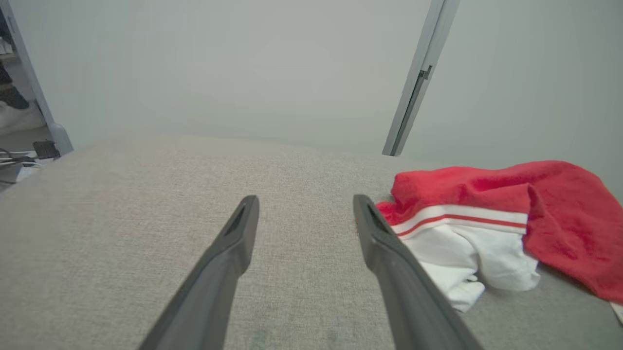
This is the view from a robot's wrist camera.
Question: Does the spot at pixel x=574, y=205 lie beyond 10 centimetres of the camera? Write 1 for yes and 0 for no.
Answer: 1

